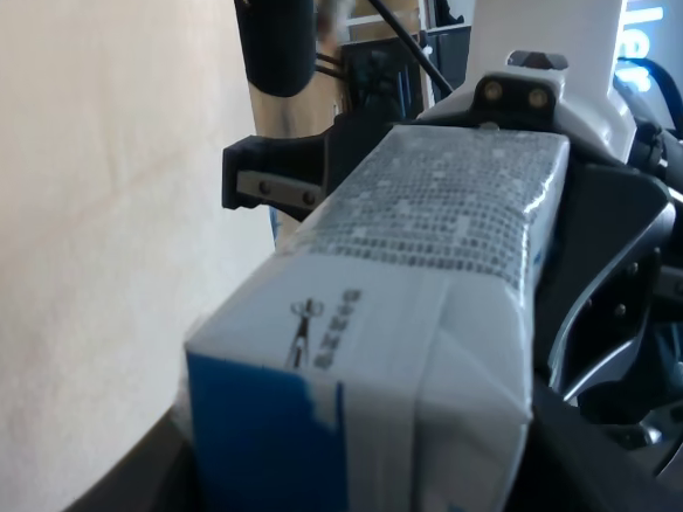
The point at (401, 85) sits 355.4 cm from the camera.
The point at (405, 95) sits 353.9 cm from the camera.
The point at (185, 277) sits 54.3 cm from the camera.
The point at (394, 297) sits 8.6 cm from the camera.
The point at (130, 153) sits 46.8 cm from the camera.
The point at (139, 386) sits 45.7 cm from the camera.
